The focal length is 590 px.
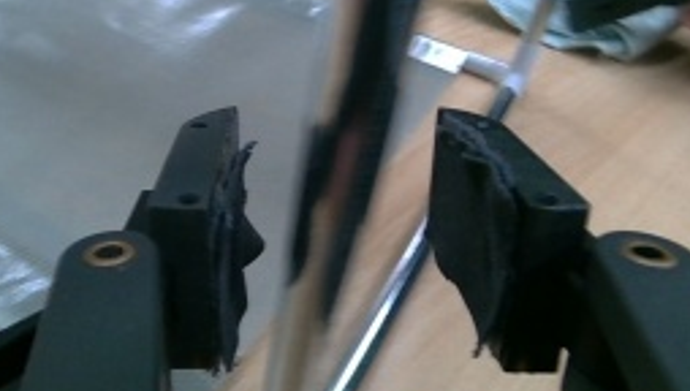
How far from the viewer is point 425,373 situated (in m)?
0.18

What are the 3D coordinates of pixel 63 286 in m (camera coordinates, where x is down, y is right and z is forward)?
(0.010, -0.031, 0.063)

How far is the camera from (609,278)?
7.1 centimetres

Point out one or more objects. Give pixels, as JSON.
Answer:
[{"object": "chrome corner post", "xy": [357, 28]}]

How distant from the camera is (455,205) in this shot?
100 millimetres

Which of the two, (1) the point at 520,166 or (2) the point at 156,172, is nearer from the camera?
(1) the point at 520,166

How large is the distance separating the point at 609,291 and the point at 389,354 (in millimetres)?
123

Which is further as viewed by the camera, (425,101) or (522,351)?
(425,101)

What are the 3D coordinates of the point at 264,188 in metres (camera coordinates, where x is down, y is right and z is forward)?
(-0.003, -0.032, 0.230)

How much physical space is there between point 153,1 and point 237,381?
243 millimetres

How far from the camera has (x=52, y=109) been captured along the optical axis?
0.781ft

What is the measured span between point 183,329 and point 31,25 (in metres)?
0.27

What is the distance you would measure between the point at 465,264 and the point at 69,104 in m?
0.21

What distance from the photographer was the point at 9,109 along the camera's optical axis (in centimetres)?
23.2

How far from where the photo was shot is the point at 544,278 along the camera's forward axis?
0.08 metres

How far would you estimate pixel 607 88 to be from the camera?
0.35 meters

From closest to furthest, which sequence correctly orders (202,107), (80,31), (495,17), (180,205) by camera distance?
(180,205) < (202,107) < (80,31) < (495,17)

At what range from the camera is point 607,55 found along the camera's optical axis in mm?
386
